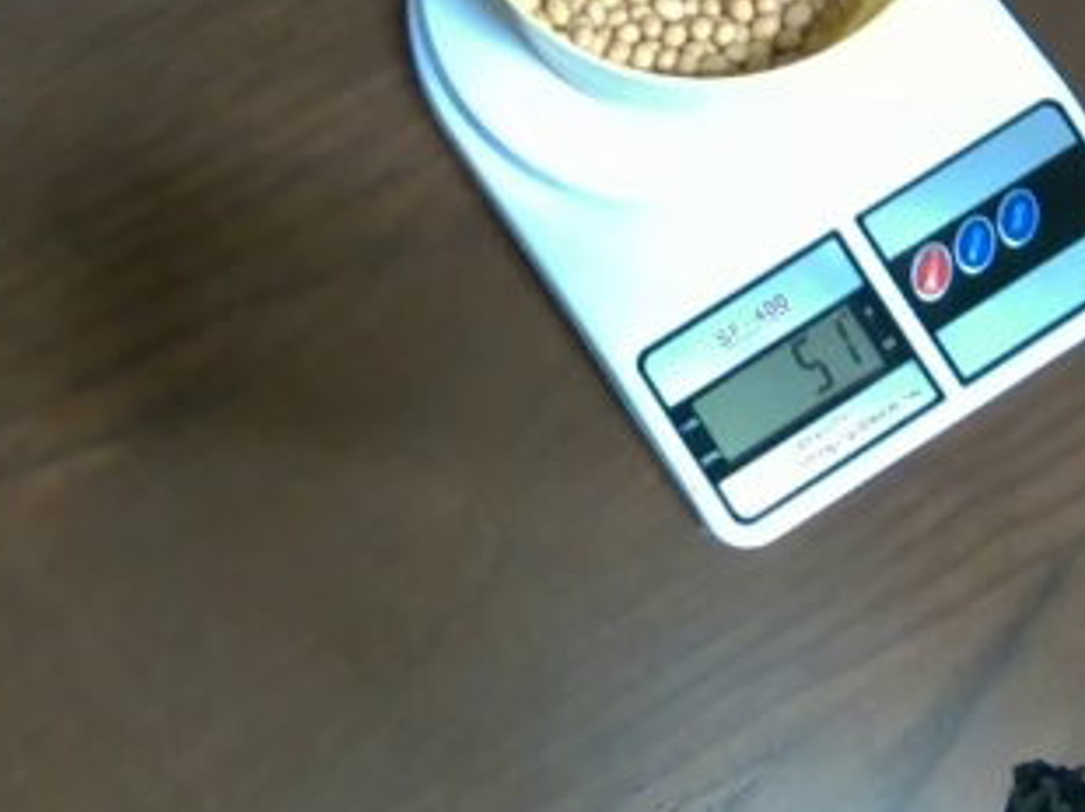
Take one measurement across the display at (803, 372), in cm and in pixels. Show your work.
Physical span ≈ 5.2 cm
Edge pixels: (707, 433), (865, 335)
Span in pixels = √((865 - 707)² + (433 - 335)²) = 186 px
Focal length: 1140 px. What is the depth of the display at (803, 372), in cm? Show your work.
Distance = focal length × physical span / span in pixels = 1140 × 5.2 / 186 = 31.9 cm
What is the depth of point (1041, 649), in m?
0.31
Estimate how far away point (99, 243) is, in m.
0.34
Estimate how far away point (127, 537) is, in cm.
32.9
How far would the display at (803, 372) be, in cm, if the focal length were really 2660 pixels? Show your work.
Distance = focal length × physical span / span in pixels = 2660 × 5.2 / 186 = 74.4 cm
